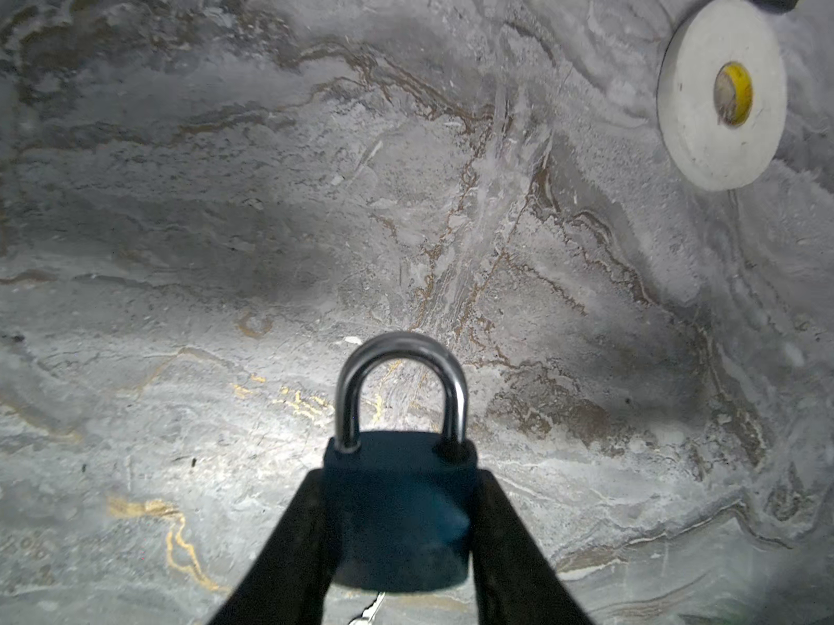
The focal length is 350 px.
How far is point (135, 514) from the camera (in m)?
0.159
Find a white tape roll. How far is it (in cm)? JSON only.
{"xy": [725, 40], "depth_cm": 24.0}
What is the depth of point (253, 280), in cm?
16.8
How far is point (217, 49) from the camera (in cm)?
15.7
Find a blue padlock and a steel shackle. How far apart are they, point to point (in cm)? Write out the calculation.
Blue padlock: at (398, 480), depth ≈ 8.0 cm
Steel shackle: at (391, 346), depth ≈ 8.0 cm
Offset across the image ≈ 2.9 cm
Depth offset = 8.0 − 8.0 = 0.0 cm
Straight-line distance = √(offset across the image² + depth offset²) = √(2.9² + 0.0²) = 2.9 cm
